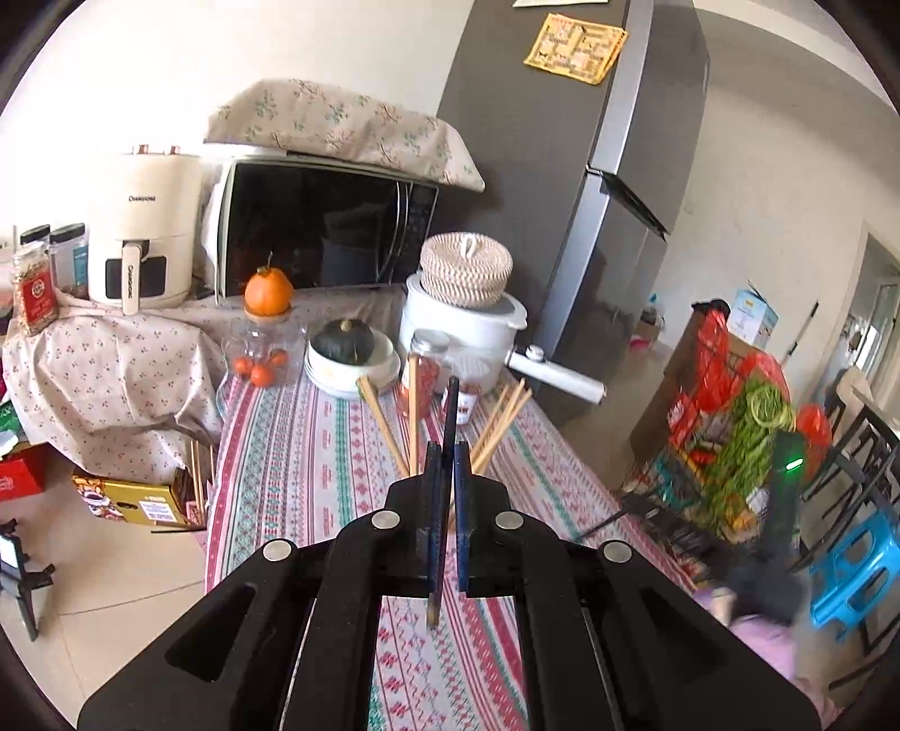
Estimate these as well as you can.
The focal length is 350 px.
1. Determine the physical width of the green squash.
9.8 centimetres
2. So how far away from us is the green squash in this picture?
55.0 centimetres
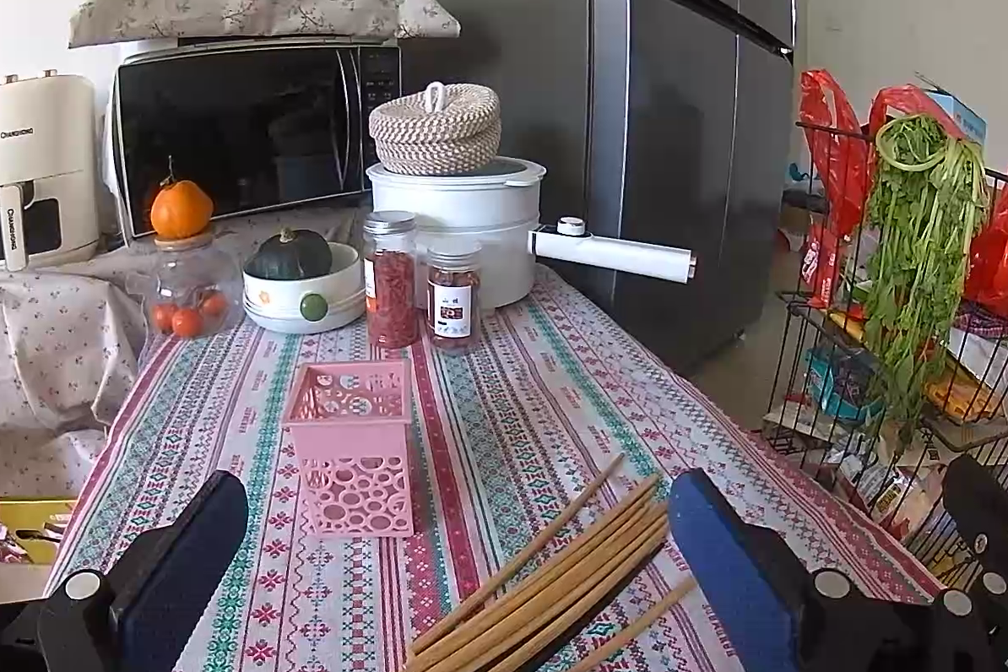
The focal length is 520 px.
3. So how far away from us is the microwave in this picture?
66.2 centimetres
